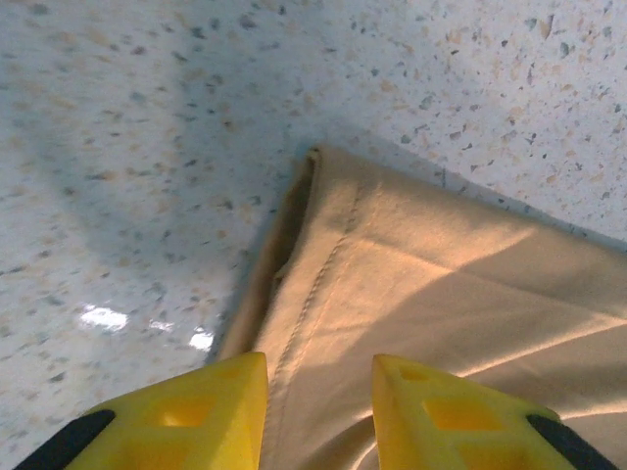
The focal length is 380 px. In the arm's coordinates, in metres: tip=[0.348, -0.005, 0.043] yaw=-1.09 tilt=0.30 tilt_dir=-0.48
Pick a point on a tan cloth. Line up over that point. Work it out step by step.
Tan cloth: pixel (379, 261)
Going straight down, the gripper lands at: (299, 324)
Gap right in the picture ≈ 0.024 m
Gap up in the picture ≈ 0.018 m
Picture right, in the arm's axes = (cos(yaw), sin(yaw)) = (cos(-1.09), sin(-1.09)) = (0.462, -0.887)
Picture up, in the arm's axes = (-sin(yaw), cos(yaw)) = (0.887, 0.462)
Move = gap right × picture right + gap up × picture up = 0.024 × (0.462, -0.887) + 0.018 × (0.887, 0.462) = (0.027, -0.013) m
New position = tip + move = (0.348, -0.005) + (0.027, -0.013) = (0.375, -0.018) m
Distance to move = √(0.027² + (-0.013)²) = 0.030 m
Lined up already (within 0.02 m)? 0.030 ≥ 0.02, so no
